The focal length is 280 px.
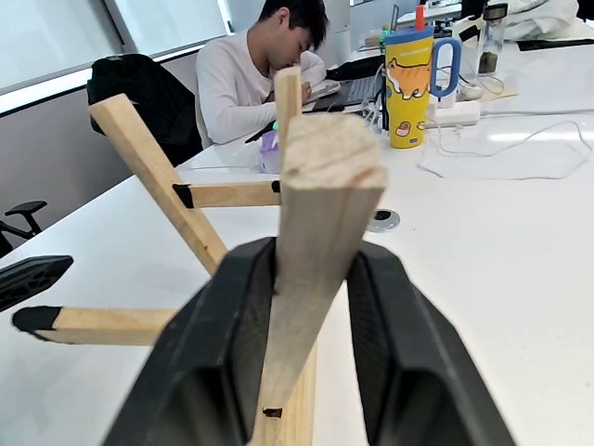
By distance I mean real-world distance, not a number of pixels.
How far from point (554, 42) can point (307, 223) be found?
1190mm

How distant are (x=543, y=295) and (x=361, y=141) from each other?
27.9 centimetres

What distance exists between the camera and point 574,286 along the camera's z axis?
0.825ft

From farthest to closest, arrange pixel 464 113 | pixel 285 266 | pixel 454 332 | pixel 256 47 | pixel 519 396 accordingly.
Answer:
pixel 256 47 → pixel 464 113 → pixel 519 396 → pixel 285 266 → pixel 454 332

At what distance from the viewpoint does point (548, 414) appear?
18.7cm

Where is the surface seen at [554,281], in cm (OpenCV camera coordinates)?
(23.5, 4.2, 26.1)

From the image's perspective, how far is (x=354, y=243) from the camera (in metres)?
0.077

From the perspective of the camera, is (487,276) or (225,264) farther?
(487,276)

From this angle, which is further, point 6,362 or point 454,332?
point 6,362

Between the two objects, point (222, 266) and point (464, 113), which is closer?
point (222, 266)

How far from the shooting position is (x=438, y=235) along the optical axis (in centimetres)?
33.9

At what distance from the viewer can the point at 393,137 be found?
529 mm

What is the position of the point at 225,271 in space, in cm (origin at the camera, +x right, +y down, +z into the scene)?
(-1.9, 0.9, 7.2)

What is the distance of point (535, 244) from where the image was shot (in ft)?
0.975

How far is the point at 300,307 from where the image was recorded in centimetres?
10.0

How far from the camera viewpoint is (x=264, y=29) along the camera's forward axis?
98.6 centimetres

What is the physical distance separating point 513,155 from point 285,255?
49.3cm

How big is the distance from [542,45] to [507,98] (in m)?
0.438

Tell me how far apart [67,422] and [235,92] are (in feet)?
3.178

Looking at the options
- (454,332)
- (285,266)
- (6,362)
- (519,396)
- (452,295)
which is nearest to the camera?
(454,332)

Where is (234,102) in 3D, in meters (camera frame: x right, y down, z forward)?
(-0.215, -0.429, 0.909)

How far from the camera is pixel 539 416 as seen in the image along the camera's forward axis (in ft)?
0.616

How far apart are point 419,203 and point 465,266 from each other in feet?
0.402
